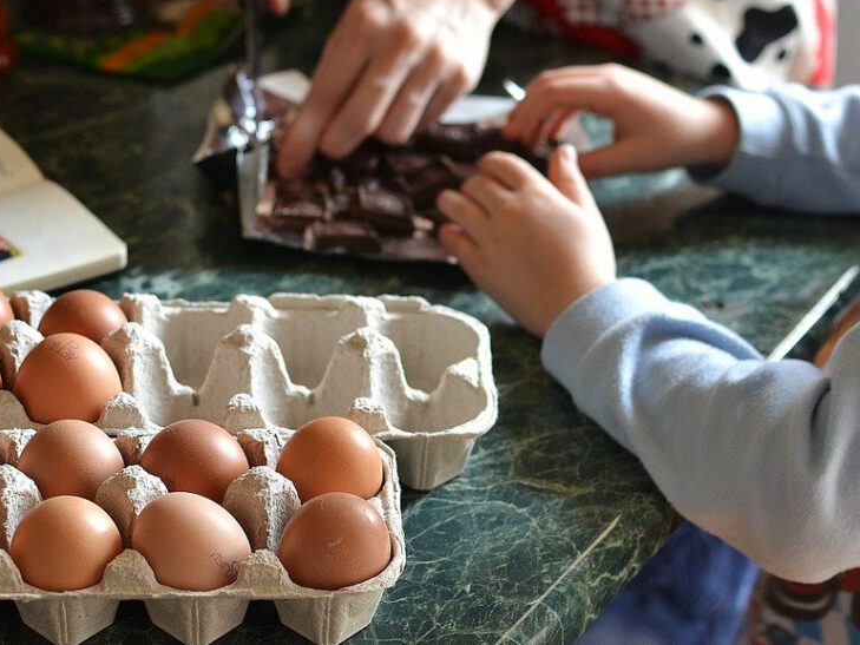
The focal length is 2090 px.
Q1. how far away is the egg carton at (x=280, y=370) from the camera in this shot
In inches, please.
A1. 34.5 in.

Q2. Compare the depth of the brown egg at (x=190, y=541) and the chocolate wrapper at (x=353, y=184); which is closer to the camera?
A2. The brown egg.

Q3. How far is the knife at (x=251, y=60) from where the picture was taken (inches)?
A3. 43.7 in.

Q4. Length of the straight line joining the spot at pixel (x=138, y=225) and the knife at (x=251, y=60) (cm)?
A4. 11.9 cm.

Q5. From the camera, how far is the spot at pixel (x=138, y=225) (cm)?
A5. 105.3 cm.

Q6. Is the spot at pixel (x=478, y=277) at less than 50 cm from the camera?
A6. No.

